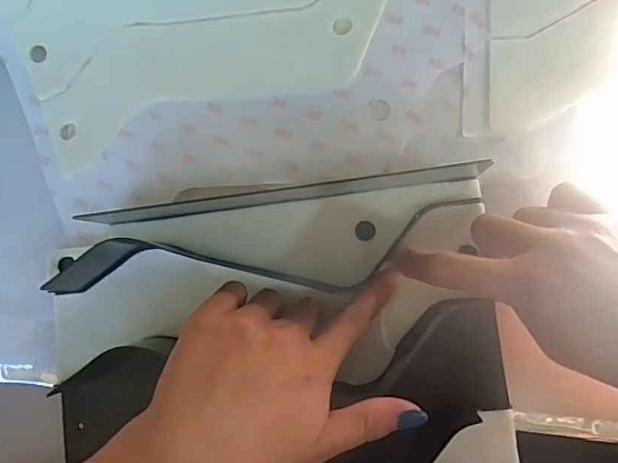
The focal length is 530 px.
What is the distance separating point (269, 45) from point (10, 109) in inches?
6.75

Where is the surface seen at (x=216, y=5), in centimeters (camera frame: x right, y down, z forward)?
(-5.7, -13.9, 32.6)

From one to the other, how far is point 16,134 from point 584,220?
32.8cm

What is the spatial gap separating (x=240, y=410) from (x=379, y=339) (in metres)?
0.107

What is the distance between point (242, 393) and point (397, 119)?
177 mm

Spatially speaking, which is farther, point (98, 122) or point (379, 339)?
point (98, 122)

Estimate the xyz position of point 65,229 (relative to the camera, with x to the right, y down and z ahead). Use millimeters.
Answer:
(-152, -1, 326)

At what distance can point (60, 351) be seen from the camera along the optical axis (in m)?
0.318

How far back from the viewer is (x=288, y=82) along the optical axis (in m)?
0.319

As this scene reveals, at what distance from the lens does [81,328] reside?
31.7cm

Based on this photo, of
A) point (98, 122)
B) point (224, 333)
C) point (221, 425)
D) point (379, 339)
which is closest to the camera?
point (221, 425)

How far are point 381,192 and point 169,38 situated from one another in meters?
0.163

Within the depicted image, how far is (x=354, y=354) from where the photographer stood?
298mm

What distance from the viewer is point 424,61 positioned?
12.28 inches

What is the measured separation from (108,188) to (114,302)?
0.071 meters

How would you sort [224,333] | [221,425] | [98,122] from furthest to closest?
1. [98,122]
2. [224,333]
3. [221,425]

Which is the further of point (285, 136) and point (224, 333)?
point (285, 136)

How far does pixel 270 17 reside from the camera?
0.323 meters

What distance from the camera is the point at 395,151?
30.8 cm

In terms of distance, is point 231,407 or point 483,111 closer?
point 231,407

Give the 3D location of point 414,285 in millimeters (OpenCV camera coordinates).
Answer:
(58, 30, 297)

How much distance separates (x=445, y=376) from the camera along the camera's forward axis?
300 millimetres

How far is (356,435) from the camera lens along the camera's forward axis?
0.771 ft
